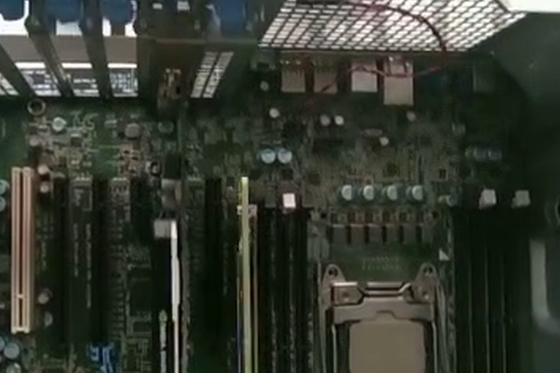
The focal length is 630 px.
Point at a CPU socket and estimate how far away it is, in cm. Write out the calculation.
Pixel: (380, 324)
Endpoints: (326, 357), (438, 354)
Span in pixels = sqrt((438 - 326)^2 + (357 - 354)^2) = 112 px
Actual span: about 6.5 cm
Depth = focal length * actual span / span in pixels = 630 * 6.5 / 112 = 36.6 cm
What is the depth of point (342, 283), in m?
0.350
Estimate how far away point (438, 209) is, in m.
0.362
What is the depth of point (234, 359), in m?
0.345
